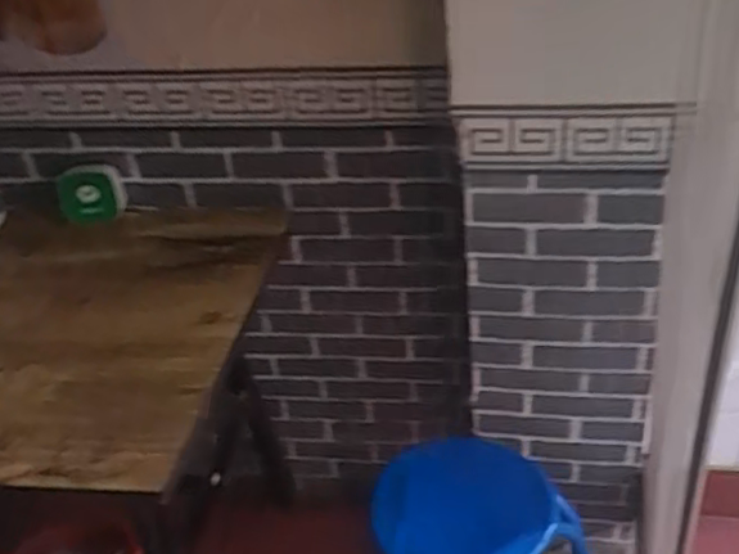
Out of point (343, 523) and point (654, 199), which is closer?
point (654, 199)

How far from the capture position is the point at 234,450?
1.720 meters

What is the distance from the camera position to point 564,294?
1226 mm

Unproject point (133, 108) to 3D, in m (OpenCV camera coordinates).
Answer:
(-0.347, -0.249, 1.193)

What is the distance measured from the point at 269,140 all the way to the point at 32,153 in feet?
1.204

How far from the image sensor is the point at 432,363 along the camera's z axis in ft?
4.686

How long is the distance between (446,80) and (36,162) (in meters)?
0.660

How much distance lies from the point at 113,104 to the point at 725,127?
0.877 meters

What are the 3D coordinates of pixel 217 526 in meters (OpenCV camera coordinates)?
(-0.309, 0.510, 1.647)

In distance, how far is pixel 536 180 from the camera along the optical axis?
1.094 metres

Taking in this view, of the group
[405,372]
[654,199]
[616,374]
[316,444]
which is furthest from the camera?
[316,444]

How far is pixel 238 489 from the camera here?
174.4 cm

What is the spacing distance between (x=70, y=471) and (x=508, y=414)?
764mm

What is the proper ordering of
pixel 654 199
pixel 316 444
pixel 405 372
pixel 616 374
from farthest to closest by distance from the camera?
pixel 316 444 > pixel 405 372 > pixel 616 374 > pixel 654 199

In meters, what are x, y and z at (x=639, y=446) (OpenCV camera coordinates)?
(0.485, 0.305, 1.391)

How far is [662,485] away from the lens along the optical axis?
1091 millimetres

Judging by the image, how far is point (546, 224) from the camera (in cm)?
113.8

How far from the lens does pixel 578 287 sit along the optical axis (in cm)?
121.4

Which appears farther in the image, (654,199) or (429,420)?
(429,420)

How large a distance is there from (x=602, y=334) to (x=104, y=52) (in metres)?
0.859

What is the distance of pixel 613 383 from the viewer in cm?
128.8

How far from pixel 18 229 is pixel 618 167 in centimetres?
93.9
